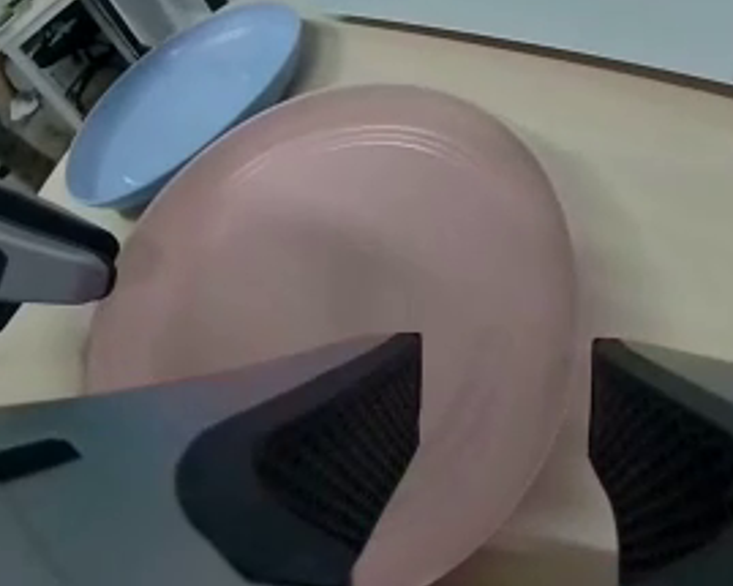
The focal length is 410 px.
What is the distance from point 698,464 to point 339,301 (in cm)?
13.4

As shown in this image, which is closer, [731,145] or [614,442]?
[614,442]

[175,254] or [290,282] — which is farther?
[175,254]

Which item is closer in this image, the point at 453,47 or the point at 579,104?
the point at 579,104

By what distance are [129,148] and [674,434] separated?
17.01 inches

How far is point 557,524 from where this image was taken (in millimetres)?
143

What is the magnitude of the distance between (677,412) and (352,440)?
0.060 metres

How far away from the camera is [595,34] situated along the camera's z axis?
16.4 centimetres

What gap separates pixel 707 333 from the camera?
0.439ft

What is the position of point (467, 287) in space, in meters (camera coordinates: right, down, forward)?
(0.035, -0.001, 0.145)

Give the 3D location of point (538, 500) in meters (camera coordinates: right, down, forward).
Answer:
(0.058, 0.082, 0.149)

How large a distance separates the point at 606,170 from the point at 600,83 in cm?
6.7

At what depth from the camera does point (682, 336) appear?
0.139m

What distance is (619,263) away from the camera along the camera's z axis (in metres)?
0.160

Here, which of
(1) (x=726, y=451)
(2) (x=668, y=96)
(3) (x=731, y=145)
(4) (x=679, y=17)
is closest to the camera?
(1) (x=726, y=451)

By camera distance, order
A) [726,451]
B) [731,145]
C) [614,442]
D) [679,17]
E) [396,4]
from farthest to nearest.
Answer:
[396,4] → [731,145] → [679,17] → [614,442] → [726,451]

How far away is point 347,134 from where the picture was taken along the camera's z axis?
0.576 feet

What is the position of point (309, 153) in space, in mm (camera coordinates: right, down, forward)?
(-28, -62, 188)

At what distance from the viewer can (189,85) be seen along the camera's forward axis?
0.367m

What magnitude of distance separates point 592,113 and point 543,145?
37mm

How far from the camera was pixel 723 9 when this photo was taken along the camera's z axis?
0.103m

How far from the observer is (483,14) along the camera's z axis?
20.5cm

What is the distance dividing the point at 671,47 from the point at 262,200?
0.220 m
